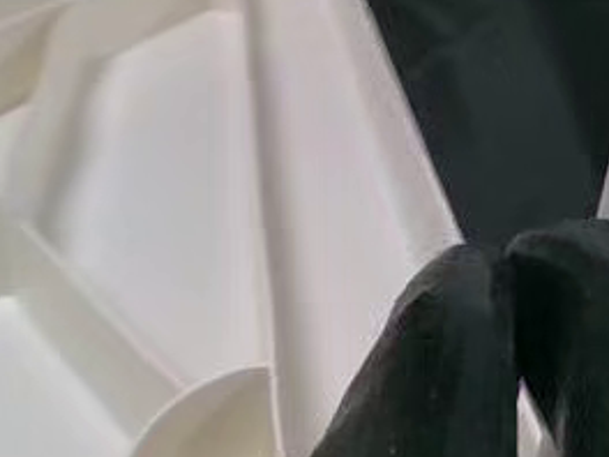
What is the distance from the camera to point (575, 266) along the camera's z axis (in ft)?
0.258

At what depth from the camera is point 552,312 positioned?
79mm

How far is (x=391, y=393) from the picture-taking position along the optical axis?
7.0cm

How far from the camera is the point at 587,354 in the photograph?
2.76 inches
